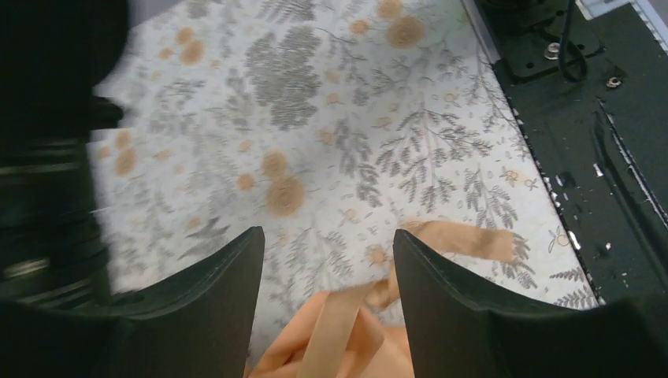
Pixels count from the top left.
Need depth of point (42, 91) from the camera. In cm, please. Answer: About 10 centimetres.
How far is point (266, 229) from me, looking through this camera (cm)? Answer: About 36 centimetres.
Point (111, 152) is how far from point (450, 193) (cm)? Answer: About 47 centimetres.
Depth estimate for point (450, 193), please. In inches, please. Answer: About 12 inches.
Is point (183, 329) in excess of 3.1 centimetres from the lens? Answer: Yes.
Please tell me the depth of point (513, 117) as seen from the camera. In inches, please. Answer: About 12 inches.
